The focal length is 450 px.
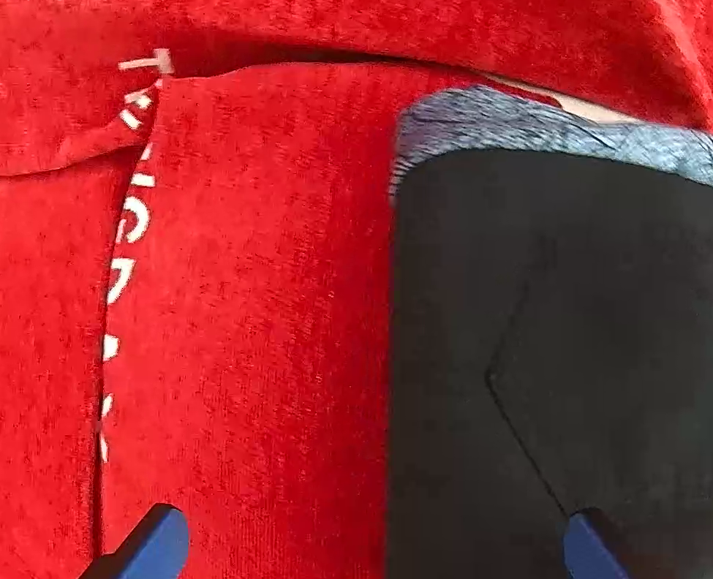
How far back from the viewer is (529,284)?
0.458 feet

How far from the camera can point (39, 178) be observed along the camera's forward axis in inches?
8.80

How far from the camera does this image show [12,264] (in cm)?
20.6

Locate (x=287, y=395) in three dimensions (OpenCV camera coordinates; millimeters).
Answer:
(-29, 44, 184)

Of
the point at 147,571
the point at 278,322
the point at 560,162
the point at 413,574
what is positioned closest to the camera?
the point at 147,571

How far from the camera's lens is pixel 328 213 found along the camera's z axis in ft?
0.688

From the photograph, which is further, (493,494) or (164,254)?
(164,254)

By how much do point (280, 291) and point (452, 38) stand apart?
0.487ft

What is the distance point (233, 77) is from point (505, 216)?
0.159 meters

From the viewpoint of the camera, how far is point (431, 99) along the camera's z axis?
0.571 ft

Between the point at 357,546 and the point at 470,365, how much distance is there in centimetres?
9.0

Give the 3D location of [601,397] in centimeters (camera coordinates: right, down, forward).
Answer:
(7.8, 3.1, 12.5)

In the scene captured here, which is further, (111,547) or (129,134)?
(129,134)

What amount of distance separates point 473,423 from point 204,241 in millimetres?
154

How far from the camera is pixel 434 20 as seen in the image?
18.5cm

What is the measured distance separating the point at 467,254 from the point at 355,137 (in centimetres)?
10.2

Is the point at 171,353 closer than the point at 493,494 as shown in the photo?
No

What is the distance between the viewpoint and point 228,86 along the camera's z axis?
21.5cm

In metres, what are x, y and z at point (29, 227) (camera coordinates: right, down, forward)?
(-0.192, -0.047, 0.215)

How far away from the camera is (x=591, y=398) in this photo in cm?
12.5

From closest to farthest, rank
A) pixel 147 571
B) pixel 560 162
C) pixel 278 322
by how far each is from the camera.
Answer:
pixel 147 571
pixel 560 162
pixel 278 322

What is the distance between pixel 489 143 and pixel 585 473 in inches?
4.59

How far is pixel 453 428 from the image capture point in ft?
0.419
